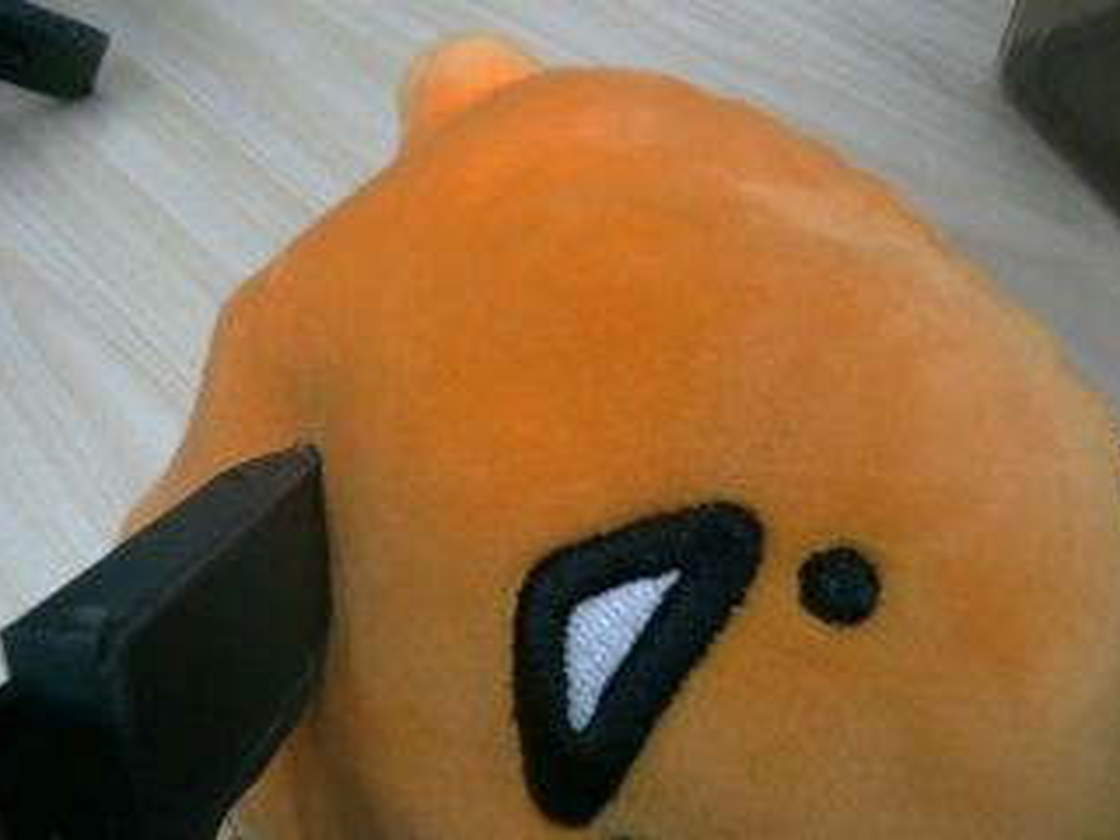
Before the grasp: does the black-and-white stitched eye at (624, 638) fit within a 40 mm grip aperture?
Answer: yes
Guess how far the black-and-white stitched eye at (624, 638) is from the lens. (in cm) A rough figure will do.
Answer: 7 cm
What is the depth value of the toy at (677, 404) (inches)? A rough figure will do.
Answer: 3 in
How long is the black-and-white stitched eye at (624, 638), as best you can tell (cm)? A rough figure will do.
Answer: 3 cm
